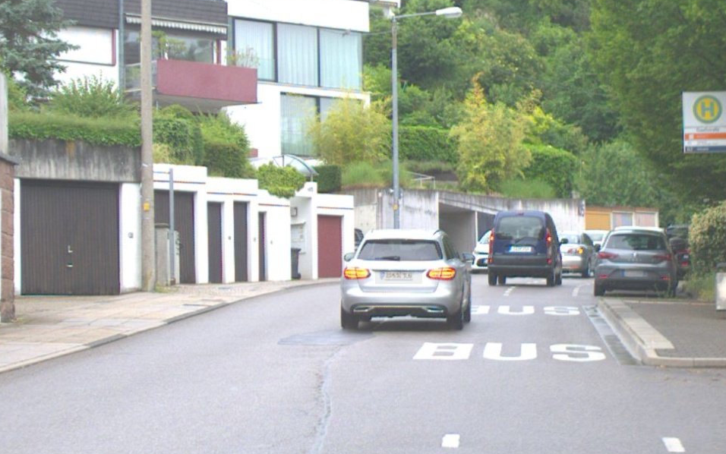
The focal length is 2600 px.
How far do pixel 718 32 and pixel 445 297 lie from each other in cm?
554

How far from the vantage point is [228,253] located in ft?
210

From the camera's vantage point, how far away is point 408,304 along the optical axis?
120 ft

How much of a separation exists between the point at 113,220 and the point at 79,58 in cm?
2425

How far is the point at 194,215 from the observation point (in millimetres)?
59373

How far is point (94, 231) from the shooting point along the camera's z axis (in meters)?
53.1

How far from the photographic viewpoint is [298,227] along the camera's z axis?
2963 inches

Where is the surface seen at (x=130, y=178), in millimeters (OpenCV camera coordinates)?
(-4798, -988, 53585)

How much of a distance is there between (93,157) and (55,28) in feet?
80.9

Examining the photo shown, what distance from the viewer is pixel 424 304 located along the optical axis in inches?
1440

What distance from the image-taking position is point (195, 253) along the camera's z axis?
59269 millimetres

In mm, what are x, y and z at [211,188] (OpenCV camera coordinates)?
(-3703, -939, 63679)

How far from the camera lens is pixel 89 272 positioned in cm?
5312

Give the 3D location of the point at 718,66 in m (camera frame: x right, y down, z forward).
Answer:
(5.30, -2.39, 38.98)

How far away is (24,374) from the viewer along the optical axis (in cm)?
2697
